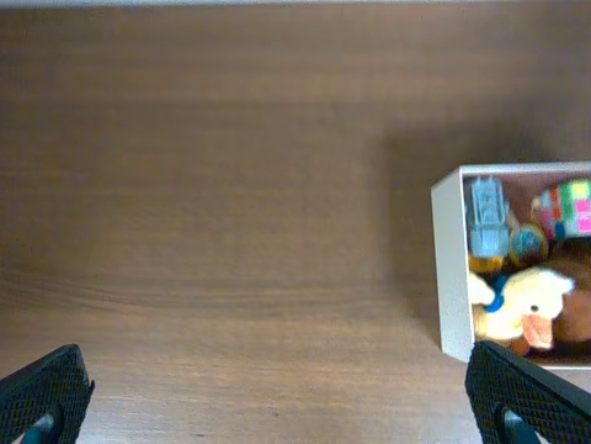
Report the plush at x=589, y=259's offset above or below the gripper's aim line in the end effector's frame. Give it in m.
down by 0.136
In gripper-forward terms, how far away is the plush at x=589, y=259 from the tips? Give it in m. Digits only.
0.270
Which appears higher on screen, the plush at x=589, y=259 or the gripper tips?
the plush at x=589, y=259
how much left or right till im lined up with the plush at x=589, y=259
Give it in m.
right by 0.308
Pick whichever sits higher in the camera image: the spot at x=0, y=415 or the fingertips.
the fingertips
